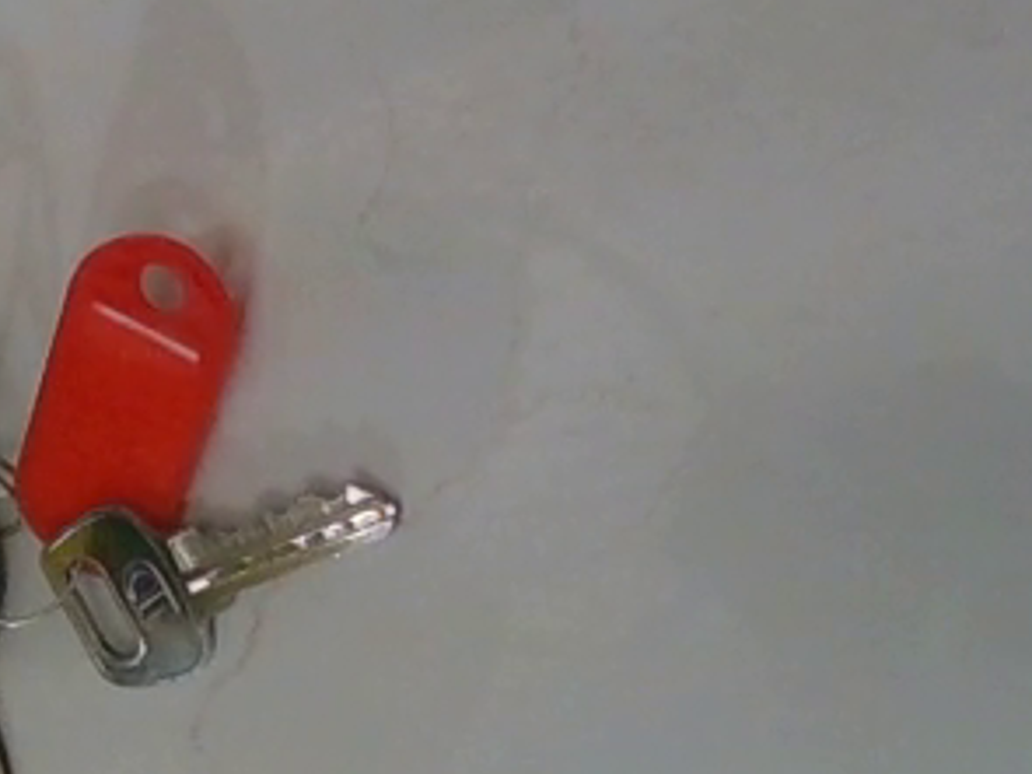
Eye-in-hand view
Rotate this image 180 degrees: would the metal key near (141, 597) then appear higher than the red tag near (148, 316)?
yes
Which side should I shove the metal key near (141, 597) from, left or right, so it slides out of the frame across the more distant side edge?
left
